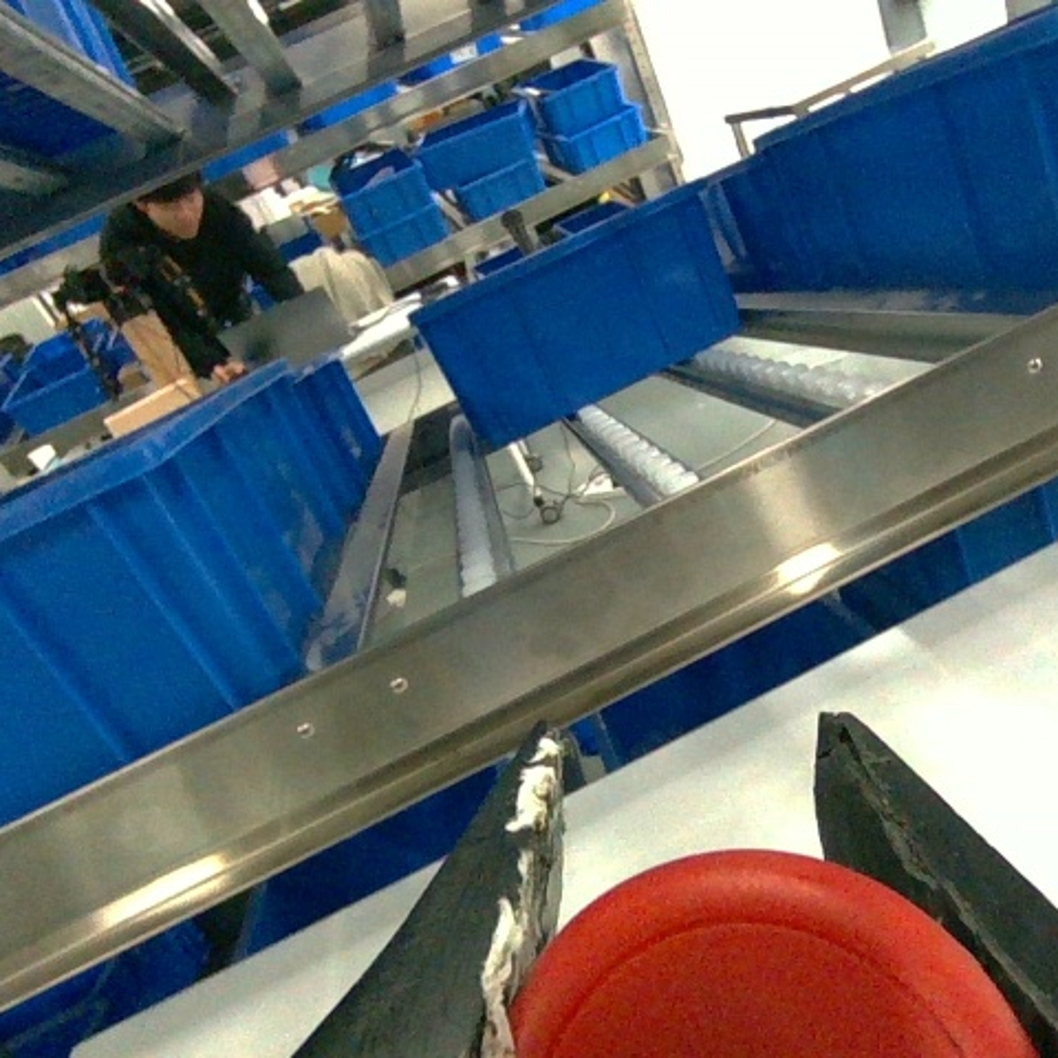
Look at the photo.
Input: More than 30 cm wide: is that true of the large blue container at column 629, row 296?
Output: Nope.
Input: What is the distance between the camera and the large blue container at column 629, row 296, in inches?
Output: 38.1 in.
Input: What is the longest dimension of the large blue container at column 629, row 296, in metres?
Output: 0.324 m.
